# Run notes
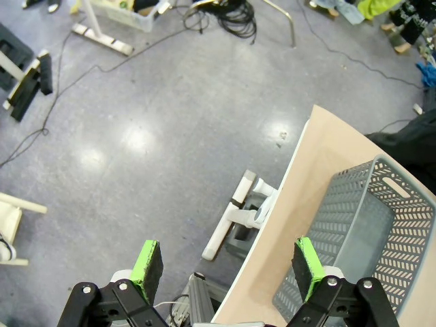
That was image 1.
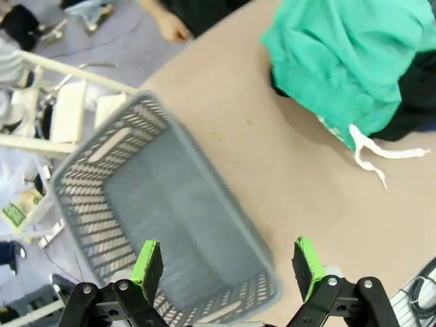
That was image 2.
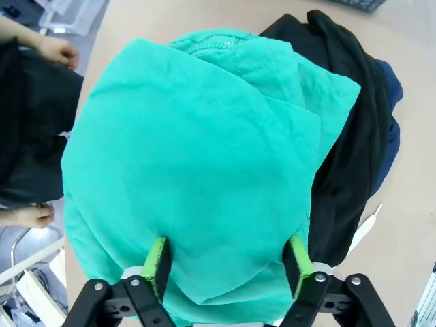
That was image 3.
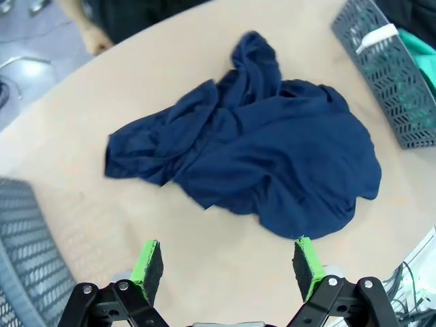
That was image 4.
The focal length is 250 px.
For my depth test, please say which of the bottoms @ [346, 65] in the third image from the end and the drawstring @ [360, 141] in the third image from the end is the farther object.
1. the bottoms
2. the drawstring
2
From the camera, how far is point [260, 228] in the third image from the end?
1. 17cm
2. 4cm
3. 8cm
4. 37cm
4
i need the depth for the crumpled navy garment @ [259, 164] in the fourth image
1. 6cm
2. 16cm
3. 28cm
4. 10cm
3
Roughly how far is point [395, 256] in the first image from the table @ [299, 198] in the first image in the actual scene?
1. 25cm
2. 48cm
1
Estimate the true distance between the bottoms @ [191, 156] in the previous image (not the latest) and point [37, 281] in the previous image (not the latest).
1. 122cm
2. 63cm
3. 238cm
1
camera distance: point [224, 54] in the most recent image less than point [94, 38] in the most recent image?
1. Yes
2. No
1
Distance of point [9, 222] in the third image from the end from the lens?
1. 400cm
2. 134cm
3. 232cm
2
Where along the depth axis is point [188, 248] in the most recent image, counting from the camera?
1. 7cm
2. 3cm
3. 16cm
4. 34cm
4
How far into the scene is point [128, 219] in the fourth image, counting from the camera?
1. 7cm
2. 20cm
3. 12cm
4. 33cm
4
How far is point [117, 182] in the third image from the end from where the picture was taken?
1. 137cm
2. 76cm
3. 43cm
3
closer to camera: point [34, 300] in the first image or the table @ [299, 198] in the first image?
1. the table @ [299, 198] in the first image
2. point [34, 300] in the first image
1
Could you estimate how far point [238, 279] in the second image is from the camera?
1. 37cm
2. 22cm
1
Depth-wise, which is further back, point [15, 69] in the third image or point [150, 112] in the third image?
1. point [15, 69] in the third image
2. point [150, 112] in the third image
1
